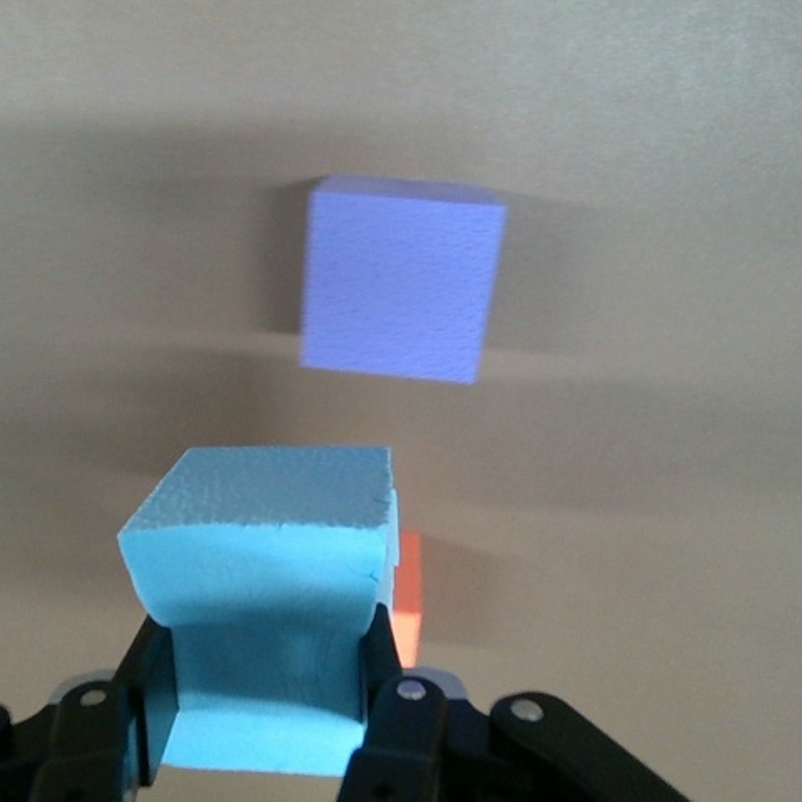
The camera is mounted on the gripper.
<question>If this image were split down the middle into two tiles, which tile would hold the blue block at (261, 550), right or left?</question>
<answer>Left.</answer>
<question>To push the blue block at (261, 550) away from the orange block at (410, 572), which side of the blue block at (261, 550) does my hand go on, right or left, from the camera's view?</question>
<answer>Right.</answer>
<question>A time-of-flight sensor at the camera times light round trips. Which gives the longer round trip: the blue block at (261, 550) or the orange block at (410, 572)?</question>
<answer>The orange block.</answer>
<question>With a dark bar growing down from the image's top, would the purple block at (401, 251) stay uncovered longer than the orange block at (410, 572)?</question>
<answer>No.</answer>
<question>Suppose a depth-based mist overlay is applied to the picture. Which of the purple block at (401, 251) or the orange block at (410, 572) would be hidden less by the mist?</question>
<answer>The purple block.</answer>
